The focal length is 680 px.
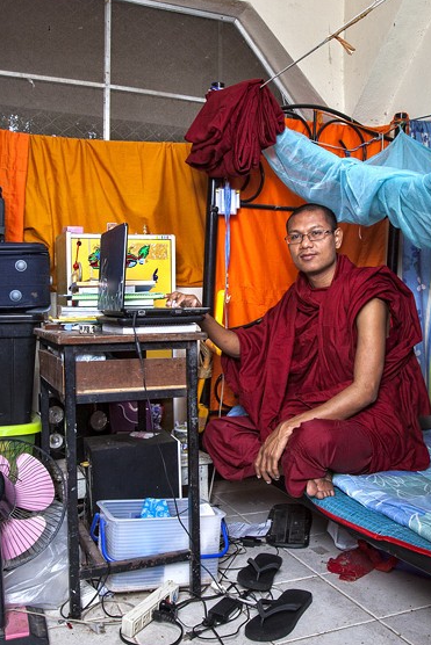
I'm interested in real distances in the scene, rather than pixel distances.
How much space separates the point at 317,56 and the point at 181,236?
5.03ft

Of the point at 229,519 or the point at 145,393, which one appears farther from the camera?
the point at 229,519

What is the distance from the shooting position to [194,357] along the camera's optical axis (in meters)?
2.18

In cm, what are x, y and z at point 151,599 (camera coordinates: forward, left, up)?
(206, 19, -82)

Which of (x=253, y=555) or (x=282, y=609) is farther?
(x=253, y=555)

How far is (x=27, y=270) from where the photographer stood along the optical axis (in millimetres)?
2699

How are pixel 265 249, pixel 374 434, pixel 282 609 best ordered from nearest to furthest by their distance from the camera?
1. pixel 282 609
2. pixel 374 434
3. pixel 265 249

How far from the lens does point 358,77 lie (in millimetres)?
3910

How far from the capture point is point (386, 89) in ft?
12.5

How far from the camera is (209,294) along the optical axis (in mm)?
3226

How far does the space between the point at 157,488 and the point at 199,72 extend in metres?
2.51

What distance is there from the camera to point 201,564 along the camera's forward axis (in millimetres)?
2344

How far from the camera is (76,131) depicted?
143 inches

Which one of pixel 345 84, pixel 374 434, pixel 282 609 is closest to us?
pixel 282 609

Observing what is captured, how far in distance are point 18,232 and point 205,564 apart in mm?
1757

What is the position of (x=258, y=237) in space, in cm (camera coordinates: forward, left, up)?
(337, -22, 43)

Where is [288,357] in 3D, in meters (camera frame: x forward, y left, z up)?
(2.85, -0.31, -0.15)

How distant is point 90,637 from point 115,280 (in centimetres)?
107

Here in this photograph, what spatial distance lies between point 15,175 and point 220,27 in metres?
1.65

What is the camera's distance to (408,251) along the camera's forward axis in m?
3.29

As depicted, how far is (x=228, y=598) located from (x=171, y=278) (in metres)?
1.55

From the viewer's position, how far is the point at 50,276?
10.3 ft

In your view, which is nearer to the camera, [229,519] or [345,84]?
[229,519]
